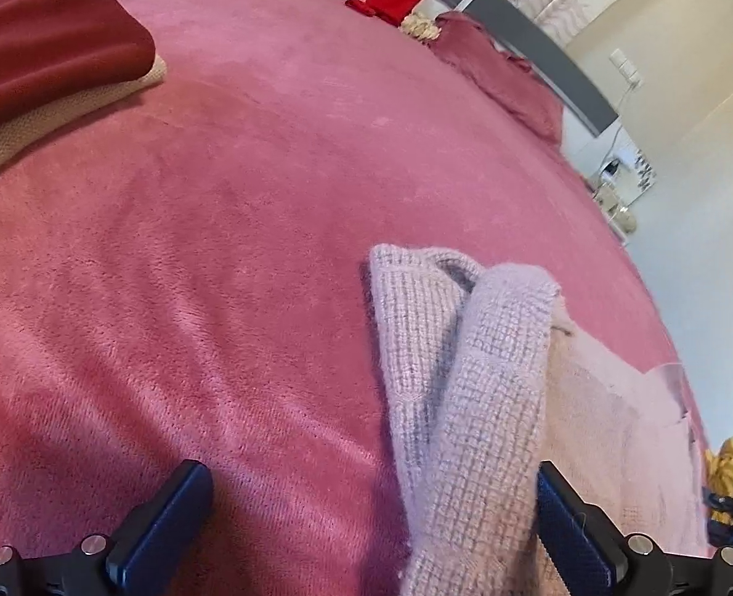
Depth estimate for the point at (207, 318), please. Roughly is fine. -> Around 0.10m
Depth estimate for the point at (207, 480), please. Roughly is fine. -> Around 0.08m
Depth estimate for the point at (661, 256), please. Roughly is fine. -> Around 1.48m
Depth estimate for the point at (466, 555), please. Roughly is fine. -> Around 0.08m
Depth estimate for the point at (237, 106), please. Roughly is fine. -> Around 0.18m
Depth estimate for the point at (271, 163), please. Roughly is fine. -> Around 0.16m
